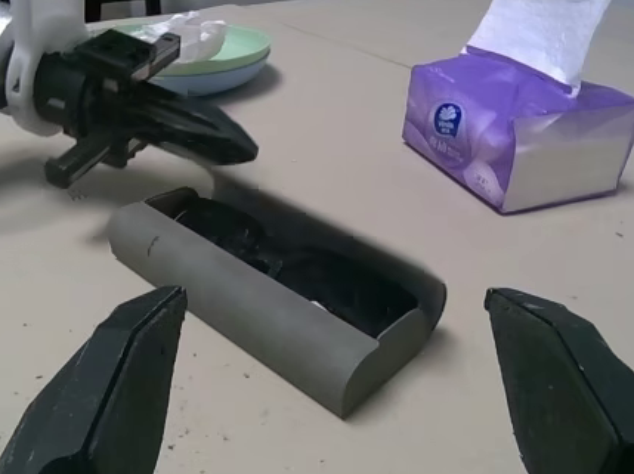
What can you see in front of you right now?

I see a pale tabletop with an open grey glasses case holding something dark, a purple tissue box, some stacked plates or bowls with a crumpled white item on top, and part of another robot arm with a black gripper.

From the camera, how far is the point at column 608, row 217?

37.2 centimeters

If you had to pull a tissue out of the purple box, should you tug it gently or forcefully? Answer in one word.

Gently

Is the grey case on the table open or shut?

It's open

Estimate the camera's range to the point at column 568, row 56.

34.7 centimeters

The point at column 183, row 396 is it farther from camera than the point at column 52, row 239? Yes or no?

no

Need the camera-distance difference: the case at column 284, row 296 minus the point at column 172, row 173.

-14.0 centimeters

